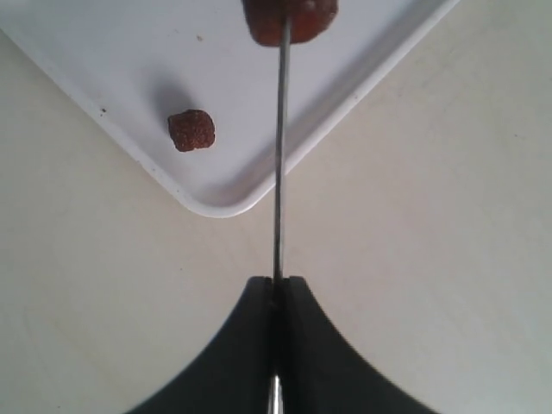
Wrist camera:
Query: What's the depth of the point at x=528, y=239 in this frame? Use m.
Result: 0.269 m.
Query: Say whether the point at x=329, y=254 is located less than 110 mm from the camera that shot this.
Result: Nope.
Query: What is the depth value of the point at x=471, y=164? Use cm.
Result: 26.5 cm.
